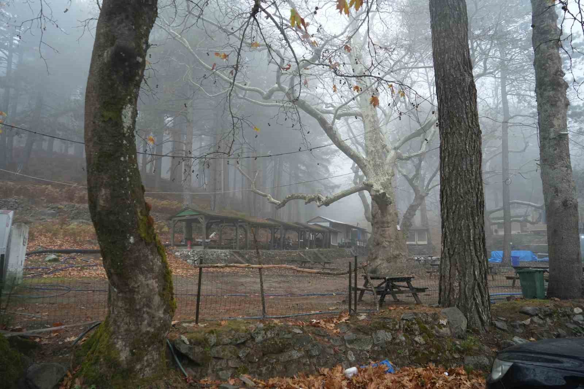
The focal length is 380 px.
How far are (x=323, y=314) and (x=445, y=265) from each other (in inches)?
84.4

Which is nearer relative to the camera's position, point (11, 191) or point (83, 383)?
point (83, 383)

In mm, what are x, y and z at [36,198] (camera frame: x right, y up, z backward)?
(-17203, -282, -25688)

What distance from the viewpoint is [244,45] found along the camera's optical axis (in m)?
19.1

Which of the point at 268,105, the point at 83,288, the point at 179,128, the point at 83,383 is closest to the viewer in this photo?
the point at 83,383

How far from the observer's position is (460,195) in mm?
6176

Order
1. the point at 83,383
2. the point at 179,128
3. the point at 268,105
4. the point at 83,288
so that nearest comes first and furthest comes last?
1. the point at 83,383
2. the point at 83,288
3. the point at 268,105
4. the point at 179,128

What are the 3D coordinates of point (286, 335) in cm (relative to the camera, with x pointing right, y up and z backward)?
(-7, -183, -495)

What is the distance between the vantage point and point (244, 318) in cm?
551

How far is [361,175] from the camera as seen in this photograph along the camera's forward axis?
33.6m

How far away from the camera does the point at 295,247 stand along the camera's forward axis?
101 ft

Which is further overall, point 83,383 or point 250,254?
point 250,254

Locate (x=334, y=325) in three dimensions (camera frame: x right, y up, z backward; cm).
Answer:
(60, -186, -543)

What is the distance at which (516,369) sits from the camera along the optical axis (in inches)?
118

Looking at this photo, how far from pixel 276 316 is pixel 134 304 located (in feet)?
7.61

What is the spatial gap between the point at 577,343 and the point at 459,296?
112 inches

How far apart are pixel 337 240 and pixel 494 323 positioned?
33.0 meters

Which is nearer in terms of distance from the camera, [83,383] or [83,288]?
[83,383]

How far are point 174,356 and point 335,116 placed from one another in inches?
616

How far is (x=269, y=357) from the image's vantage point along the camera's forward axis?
4781 mm

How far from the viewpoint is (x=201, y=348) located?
14.8 ft

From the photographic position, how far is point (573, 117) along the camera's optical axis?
30109 mm

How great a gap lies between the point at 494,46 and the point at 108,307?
74.6 ft
